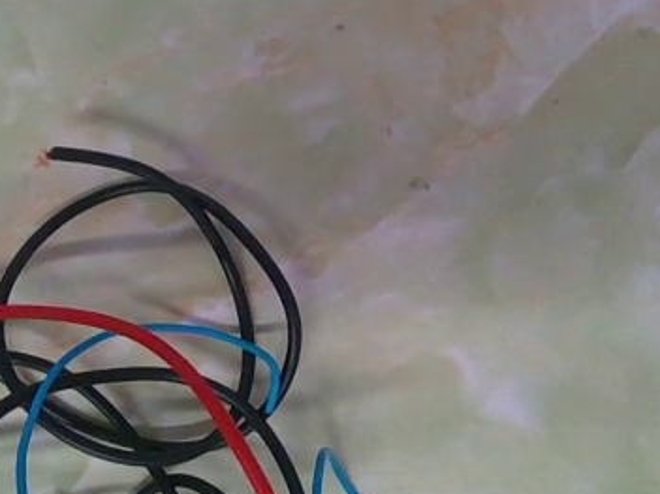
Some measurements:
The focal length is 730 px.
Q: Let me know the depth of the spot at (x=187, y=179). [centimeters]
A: About 17.8 centimeters
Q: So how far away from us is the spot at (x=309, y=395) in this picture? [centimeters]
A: About 17.9 centimeters
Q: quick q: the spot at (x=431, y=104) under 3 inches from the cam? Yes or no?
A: No
